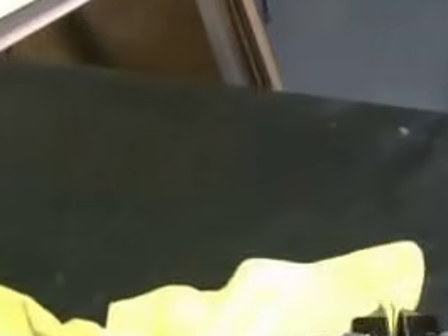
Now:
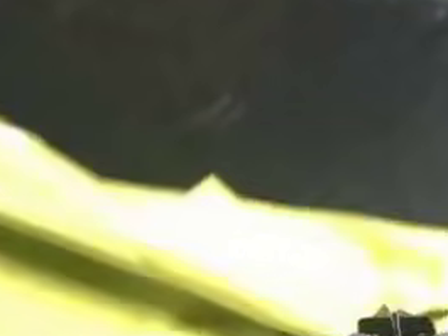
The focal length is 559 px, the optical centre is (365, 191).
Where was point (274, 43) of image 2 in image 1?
[169, 230]
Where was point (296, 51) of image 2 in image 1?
[199, 240]
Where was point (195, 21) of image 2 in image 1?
[64, 209]
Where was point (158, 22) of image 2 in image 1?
[14, 220]
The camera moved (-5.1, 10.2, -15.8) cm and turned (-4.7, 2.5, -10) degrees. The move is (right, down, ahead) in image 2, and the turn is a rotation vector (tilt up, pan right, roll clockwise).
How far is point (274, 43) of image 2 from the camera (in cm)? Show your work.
In image 1: (169, 230)
Lens distortion: small
Corrected for the turn = (169, 230) rotated by (4.7, -2.5, 10) degrees = (141, 147)
Disparity in x = 141 - 274 = -133 px
Pixels from centre = 141 - 365 = -224 px
Depth = (focal length * move right - pixels from centre * move ahead) / disparity = (559 * (-5.1) - (-224) * (-15.8)) / (-133) = (-2850.9 - 3539.2) / (-133) = -6390.1 / (-133) = 48.0 cm
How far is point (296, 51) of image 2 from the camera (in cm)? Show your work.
In image 1: (199, 240)
Lens distortion: small
Corrected for the turn = (199, 240) rotated by (4.7, -2.5, 10) degrees = (170, 163)
Disparity in x = 170 - 296 = -126 px
Pixels from centre = 170 - 365 = -195 px
Depth = (focal length * move right - pixels from centre * move ahead) / disparity = (559 * (-5.1) - (-195) * (-15.8)) / (-126) = (-2850.9 - 3081) / (-126) = -5931.9 / (-126) = 47.1 cm
